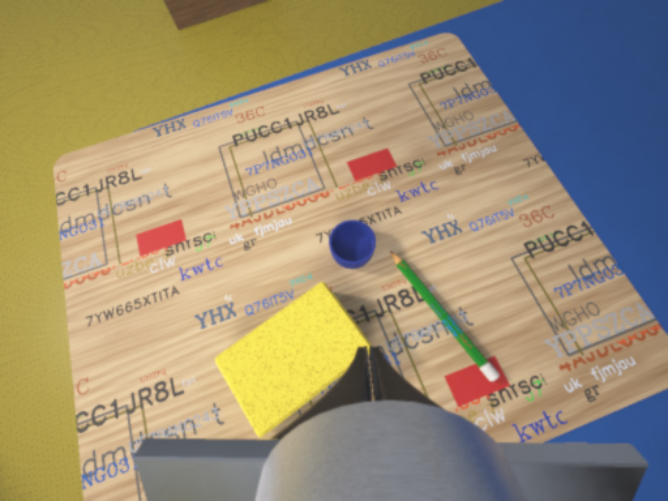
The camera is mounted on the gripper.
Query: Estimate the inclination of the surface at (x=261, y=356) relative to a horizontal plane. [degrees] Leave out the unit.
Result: 0
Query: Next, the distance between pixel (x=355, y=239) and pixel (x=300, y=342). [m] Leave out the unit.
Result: 0.097
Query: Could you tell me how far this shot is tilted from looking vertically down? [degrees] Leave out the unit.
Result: 20
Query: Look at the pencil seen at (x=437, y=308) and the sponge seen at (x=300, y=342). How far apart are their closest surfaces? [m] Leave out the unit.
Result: 0.055
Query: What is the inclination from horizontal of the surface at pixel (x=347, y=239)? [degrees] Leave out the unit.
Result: 1
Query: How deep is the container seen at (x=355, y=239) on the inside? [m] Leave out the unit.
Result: 0.014
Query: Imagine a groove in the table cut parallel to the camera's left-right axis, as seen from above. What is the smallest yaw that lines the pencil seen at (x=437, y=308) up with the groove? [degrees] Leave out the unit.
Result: 55
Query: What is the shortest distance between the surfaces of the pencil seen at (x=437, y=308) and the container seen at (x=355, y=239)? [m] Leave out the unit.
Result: 0.013
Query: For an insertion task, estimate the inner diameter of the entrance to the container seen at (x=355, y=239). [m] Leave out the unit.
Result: 0.033
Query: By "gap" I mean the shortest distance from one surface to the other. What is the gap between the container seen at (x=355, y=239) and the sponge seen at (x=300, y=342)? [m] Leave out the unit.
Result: 0.022
